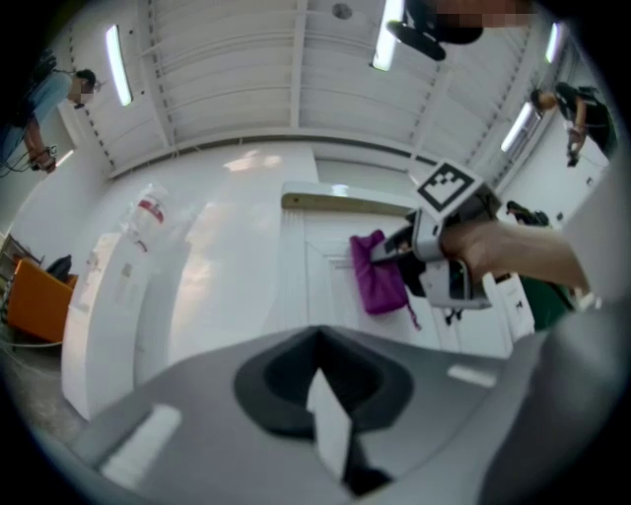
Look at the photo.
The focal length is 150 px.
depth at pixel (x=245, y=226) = 890 mm
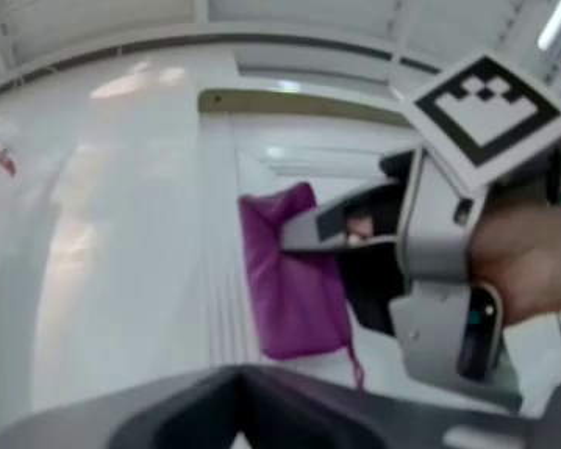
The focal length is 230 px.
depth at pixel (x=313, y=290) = 172 mm
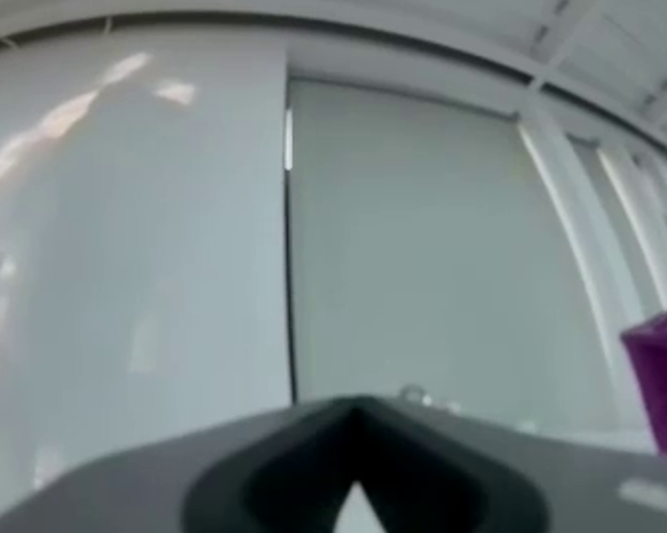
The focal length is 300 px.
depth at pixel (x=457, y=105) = 1646 mm
